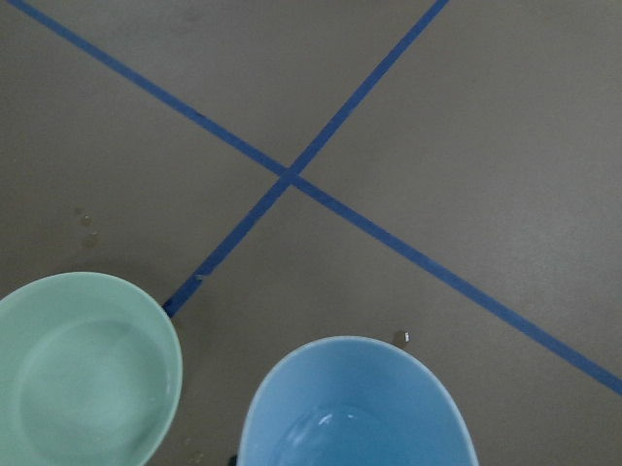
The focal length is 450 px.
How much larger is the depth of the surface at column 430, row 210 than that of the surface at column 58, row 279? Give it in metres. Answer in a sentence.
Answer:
That's about 0.086 meters.
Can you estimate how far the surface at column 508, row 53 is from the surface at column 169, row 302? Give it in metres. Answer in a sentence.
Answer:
I get 0.372 meters.
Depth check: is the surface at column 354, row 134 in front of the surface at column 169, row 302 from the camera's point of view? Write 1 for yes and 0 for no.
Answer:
0
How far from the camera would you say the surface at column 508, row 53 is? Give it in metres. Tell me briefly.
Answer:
Approximately 0.419 meters.
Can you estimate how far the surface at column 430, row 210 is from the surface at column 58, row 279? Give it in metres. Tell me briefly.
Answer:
Best guess: 0.252 meters.
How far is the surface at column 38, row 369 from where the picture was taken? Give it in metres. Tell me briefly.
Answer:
Somewhere near 0.270 meters.
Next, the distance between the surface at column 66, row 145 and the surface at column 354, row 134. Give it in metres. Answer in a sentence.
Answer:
I get 0.227 meters.
